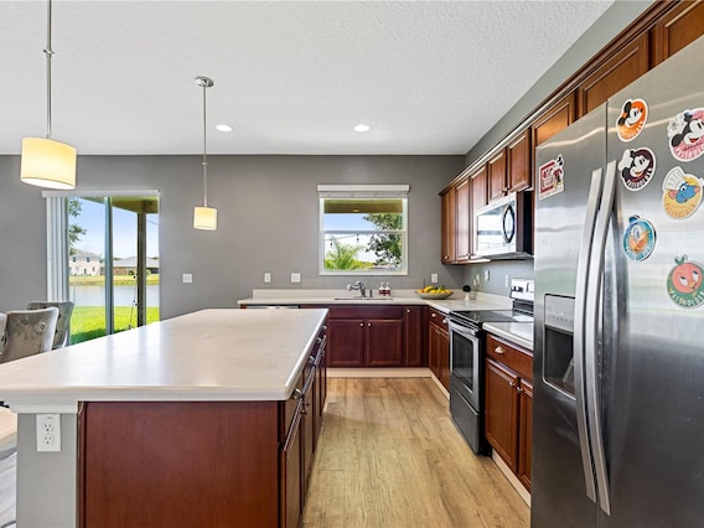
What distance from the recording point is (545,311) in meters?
1.45

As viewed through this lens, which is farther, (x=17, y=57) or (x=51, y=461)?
(x=17, y=57)

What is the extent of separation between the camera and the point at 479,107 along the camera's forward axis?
3421mm

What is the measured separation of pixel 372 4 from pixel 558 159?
4.59 feet

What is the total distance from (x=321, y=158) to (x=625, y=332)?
426 centimetres

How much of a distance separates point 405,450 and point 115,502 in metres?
1.88

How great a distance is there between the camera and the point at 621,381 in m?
1.04

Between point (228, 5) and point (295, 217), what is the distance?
9.52 feet

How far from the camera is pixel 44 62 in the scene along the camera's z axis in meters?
2.53

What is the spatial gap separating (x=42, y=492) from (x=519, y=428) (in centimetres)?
199

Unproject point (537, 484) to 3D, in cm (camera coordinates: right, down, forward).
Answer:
(75, 90, 153)

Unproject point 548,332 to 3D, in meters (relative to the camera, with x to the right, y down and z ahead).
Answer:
(0.76, 0.27, 1.46)

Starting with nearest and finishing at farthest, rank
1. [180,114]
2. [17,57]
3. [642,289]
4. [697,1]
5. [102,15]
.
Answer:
[642,289] → [697,1] → [102,15] → [17,57] → [180,114]

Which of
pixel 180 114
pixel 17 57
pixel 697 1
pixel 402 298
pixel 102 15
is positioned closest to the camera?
pixel 697 1

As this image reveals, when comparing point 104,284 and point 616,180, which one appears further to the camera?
point 104,284

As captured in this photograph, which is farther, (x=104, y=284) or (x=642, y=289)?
(x=104, y=284)

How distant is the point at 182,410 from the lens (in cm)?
105

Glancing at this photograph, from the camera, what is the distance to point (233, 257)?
480cm

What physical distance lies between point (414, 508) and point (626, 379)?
1.36 m

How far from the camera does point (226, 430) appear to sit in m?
1.05

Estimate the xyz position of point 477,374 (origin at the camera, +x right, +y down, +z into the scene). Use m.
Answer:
(0.80, 0.71, 2.40)

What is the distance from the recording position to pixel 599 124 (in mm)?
1173

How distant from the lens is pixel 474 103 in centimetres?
334
